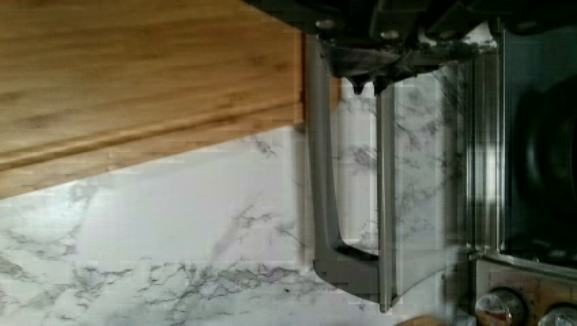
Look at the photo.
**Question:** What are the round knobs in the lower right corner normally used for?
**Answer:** Turning to adjust an appliance's settings

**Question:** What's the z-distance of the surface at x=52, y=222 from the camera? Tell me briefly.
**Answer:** Roughly 10.0 inches.

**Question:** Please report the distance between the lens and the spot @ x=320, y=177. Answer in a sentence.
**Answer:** I'd estimate 12.1 inches.

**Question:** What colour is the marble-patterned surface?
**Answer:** It is white with grey veins.

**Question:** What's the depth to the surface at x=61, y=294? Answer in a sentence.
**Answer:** It's about 10.1 inches away.

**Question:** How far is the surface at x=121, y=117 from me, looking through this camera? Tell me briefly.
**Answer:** About 10.0 inches from the camera.

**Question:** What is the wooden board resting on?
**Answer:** The wooden board is on the marble-patterned countertop.

